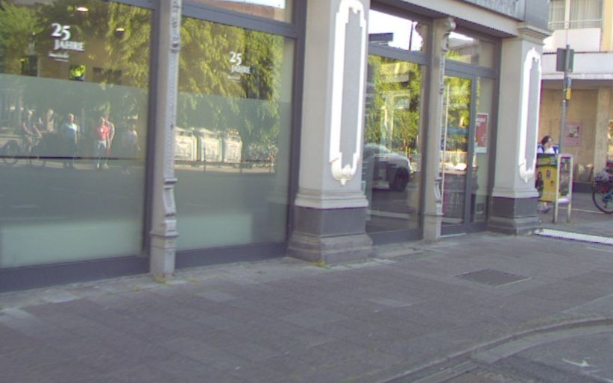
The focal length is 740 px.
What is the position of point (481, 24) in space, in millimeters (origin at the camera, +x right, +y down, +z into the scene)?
(2567, -2413, 11480)

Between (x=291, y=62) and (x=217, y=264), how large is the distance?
252cm

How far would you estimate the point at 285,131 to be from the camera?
8.51 meters

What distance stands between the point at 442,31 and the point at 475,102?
5.10ft

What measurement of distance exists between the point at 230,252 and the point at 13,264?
2435 millimetres

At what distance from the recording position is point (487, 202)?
475 inches

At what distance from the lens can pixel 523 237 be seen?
454 inches

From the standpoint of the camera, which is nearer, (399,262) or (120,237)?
(120,237)

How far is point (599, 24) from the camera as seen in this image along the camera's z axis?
25.7 meters

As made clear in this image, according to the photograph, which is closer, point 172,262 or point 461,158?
point 172,262

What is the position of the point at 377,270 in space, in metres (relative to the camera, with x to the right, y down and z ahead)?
(0.71, 0.77, 7.83)

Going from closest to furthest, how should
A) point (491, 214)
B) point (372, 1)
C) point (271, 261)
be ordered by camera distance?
1. point (271, 261)
2. point (372, 1)
3. point (491, 214)

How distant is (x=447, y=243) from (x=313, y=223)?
8.30 feet

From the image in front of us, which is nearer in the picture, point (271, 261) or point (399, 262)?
point (271, 261)

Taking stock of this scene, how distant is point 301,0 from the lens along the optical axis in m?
8.19

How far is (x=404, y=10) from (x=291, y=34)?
81.2 inches

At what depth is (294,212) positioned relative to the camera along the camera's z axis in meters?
8.37

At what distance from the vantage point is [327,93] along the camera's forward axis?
26.8 ft

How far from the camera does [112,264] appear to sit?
6340mm

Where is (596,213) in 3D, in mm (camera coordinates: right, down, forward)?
(5877, 411, 16424)

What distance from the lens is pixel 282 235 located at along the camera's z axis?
27.5 ft

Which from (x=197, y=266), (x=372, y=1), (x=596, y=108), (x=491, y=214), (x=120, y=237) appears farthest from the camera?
(x=596, y=108)

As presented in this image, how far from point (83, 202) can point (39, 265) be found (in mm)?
677
